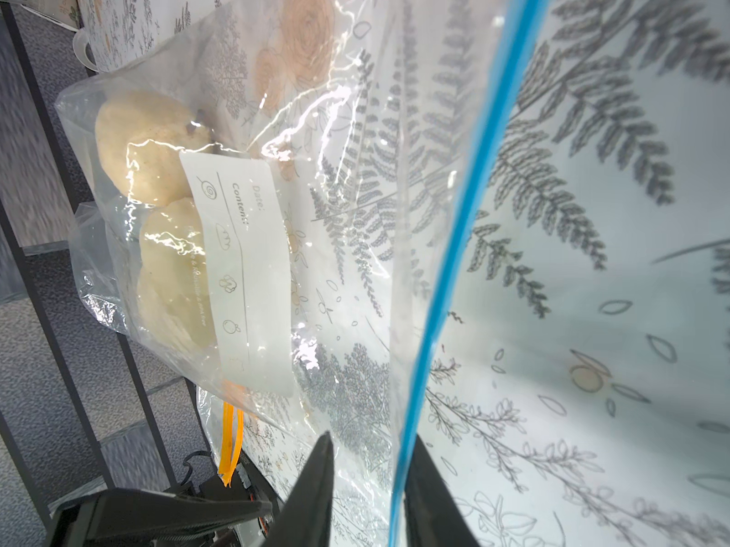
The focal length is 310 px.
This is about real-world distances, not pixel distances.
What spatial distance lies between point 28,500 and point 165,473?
20.7 cm

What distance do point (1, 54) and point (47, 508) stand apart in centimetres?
72.8

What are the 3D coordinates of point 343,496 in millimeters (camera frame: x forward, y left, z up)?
(232, 16, -158)

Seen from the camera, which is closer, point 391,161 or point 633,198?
point 633,198

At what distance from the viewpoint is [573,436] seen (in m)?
0.094

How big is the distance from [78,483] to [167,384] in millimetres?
202

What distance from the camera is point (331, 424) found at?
0.216 metres

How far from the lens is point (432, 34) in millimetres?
95

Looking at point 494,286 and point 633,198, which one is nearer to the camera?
point 633,198

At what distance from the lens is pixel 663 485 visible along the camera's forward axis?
3.15 inches

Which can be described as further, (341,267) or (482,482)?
(341,267)

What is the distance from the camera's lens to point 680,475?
7.7 cm

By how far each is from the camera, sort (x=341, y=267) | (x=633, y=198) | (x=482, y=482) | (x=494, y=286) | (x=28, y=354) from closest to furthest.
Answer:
1. (x=633, y=198)
2. (x=494, y=286)
3. (x=482, y=482)
4. (x=341, y=267)
5. (x=28, y=354)

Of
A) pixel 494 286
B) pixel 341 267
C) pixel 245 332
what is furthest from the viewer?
pixel 245 332

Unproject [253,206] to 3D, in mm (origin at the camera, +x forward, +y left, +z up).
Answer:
(169, 61, 35)

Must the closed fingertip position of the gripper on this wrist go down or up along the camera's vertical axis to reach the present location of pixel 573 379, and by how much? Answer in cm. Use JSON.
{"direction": "up", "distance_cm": 2.2}

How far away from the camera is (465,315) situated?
0.112m

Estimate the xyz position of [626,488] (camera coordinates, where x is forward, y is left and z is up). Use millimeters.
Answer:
(87, -74, -57)

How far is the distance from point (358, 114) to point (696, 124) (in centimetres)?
9.9

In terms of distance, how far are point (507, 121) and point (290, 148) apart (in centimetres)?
11.5

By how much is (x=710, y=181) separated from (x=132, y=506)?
253 millimetres

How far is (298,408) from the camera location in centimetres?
24.9

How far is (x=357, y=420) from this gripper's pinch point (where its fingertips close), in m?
0.100

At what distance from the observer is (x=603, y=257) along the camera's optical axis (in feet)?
0.254

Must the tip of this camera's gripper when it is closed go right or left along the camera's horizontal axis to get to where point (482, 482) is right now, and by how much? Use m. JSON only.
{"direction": "right", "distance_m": 0.048}

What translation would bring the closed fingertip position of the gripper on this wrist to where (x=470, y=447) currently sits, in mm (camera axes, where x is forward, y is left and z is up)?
(31, -43, -16)

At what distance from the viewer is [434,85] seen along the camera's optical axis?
9.8cm
